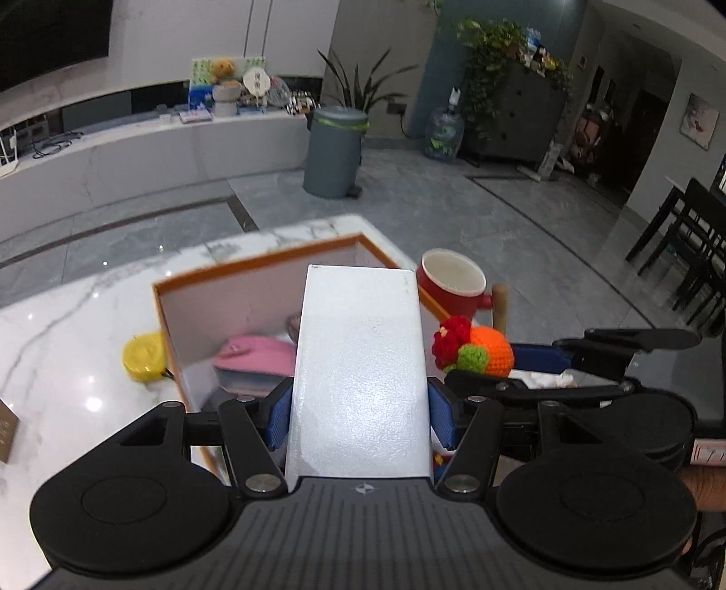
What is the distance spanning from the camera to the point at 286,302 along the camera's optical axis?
0.313m

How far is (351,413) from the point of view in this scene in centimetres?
11.5

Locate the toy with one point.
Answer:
(481, 350)

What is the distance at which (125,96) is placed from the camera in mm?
1015

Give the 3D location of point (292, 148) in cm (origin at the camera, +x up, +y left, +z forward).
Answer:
(76.0, 34.0, 146.0)

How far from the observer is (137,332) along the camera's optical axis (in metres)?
0.304

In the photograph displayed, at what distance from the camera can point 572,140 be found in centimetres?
317.5

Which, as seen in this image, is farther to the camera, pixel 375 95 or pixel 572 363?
pixel 375 95

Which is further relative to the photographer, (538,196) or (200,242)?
(538,196)

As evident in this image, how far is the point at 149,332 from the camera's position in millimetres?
308

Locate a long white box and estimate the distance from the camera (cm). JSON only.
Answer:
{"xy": [361, 359], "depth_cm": 12.7}

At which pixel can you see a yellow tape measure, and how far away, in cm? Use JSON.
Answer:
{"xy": [143, 356], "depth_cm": 26.5}

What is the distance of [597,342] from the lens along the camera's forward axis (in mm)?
156

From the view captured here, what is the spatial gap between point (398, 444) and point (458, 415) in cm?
2.4

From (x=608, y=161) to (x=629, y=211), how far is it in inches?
41.32

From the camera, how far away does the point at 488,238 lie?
4.720ft

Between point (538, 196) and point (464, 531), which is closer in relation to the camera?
point (464, 531)

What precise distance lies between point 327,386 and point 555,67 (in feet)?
10.800

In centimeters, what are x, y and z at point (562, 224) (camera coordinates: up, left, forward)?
(53.9, -126.4, 185.9)

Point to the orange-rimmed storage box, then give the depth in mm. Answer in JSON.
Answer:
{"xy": [254, 266], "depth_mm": 263}

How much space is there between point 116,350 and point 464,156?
2.485 metres
